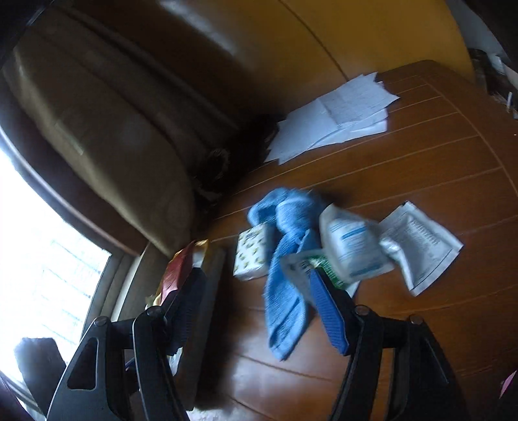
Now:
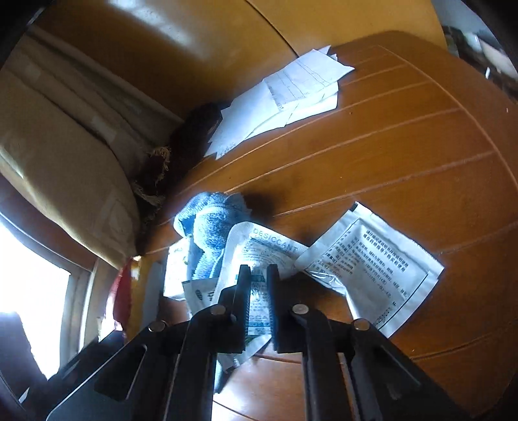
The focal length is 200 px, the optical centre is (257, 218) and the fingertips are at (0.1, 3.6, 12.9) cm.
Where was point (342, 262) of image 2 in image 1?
[397, 237]
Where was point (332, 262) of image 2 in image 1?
[392, 237]
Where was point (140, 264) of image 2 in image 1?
[206, 247]
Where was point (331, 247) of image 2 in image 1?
[390, 228]
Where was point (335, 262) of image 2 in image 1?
[393, 237]
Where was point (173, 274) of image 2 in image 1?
[247, 255]
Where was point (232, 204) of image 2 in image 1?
[314, 196]
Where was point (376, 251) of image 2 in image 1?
[417, 232]
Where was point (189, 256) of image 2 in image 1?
[267, 239]
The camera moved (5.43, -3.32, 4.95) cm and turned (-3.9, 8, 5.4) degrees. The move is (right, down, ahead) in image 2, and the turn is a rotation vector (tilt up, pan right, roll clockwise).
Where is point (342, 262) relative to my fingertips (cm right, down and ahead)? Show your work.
Match in image 1: (397, 237)
Lens distortion: large, but it mostly cancels out here
With the camera's turn undone = (397, 237) rotated by (3.9, -8, -5.4) degrees = (359, 211)
Parallax in y = 211 − 262 = -51 px
Pixels from centre = 211 − 218 = -7 px
Depth = (focal length × move down − pixels from centre × move ahead) / parallax = (200 × (-3.32) − (-7) × 4.95) / (-51) = (-664 − (-34.65)) / (-51) = -629.35 / (-51) = 12.3 cm
Right of the camera ≈ 5.7 cm
Down from the camera ≈ 2.9 cm
From the fingertips = (right, down, depth) − fingertips = (5.7, 2.9, 12.3) − (0.1, 3.6, 12.9) = (5.6, -0.7, -0.6) cm
Between the fingers? no
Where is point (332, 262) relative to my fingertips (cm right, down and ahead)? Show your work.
Match in image 1: (392, 237)
Lens distortion: large, but it mostly cancels out here
With the camera's turn undone = (392, 237) rotated by (3.9, -8, -5.4) degrees = (355, 212)
Parallax in y = 212 − 262 = -50 px
Pixels from centre = 212 − 218 = -6 px
Depth = (focal length × move down − pixels from centre × move ahead) / parallax = (200 × (-3.32) − (-6) × 4.95) / (-50) = (-664 − (-29.7)) / (-50) = -634.3 / (-50) = 12.7 cm
Right of the camera ≈ 5.1 cm
Down from the camera ≈ 3.0 cm
From the fingertips = (right, down, depth) − fingertips = (5.1, 3.0, 12.7) − (0.1, 3.6, 12.9) = (5.0, -0.6, -0.2) cm
Between the fingers? maybe
